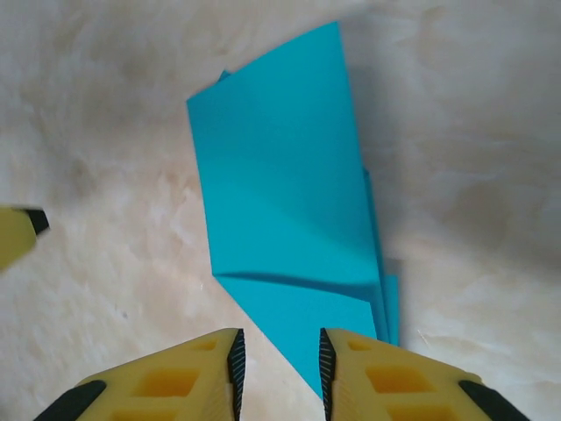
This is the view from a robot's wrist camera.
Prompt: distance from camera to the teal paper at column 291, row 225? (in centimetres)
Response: 16.3 centimeters.

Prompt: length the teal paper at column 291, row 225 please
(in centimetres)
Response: 16.3 centimeters.

